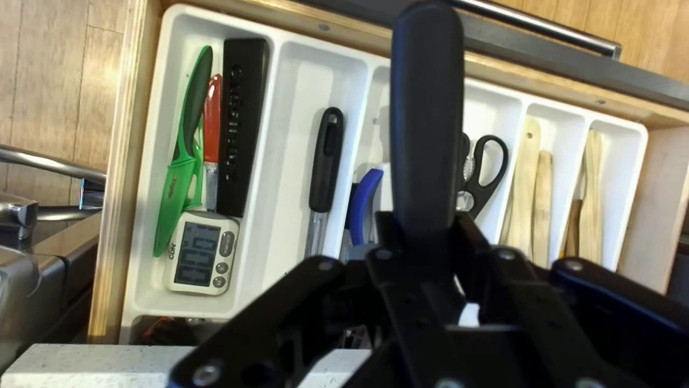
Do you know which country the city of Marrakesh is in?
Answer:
Marrakesh is in Morocco.
Between the spot at [40, 130] and the knife at [427, 108], how far is it?
Answer:
119.8 cm
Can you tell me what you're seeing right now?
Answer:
I see an open wooden drawer with a white divided tray holding knives, a digital timer, black-handled scissors and wooden utensils, with my black gripper in front of it.
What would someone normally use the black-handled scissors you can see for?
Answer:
Scissors are normally used for cutting things such as paper, packaging or food.
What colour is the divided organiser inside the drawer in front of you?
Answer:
It's white.
